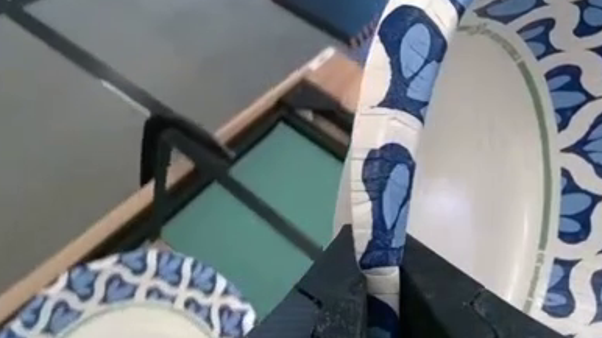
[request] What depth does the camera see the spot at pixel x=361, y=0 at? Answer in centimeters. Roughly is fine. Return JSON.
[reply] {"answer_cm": 244}
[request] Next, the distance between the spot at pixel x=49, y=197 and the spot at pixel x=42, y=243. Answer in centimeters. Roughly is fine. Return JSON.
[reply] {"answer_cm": 15}
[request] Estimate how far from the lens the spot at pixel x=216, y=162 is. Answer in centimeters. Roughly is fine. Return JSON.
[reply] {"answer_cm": 54}
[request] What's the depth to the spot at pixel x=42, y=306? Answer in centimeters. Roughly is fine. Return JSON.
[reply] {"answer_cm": 36}
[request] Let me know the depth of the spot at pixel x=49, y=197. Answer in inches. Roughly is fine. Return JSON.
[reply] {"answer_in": 56}
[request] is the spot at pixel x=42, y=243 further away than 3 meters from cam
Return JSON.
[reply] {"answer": false}
